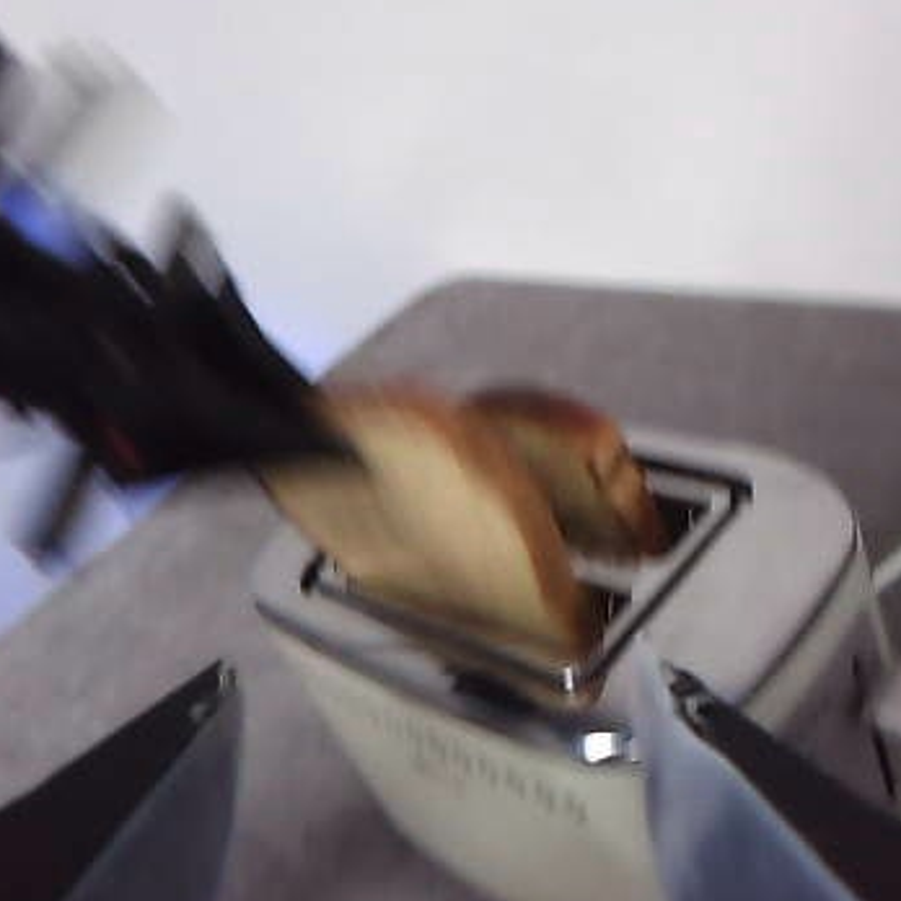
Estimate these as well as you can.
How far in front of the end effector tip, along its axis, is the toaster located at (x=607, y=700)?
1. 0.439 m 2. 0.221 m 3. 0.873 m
2
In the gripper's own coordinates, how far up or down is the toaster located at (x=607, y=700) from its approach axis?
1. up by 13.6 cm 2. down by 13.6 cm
2
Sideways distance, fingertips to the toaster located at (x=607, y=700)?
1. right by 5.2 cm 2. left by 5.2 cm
1
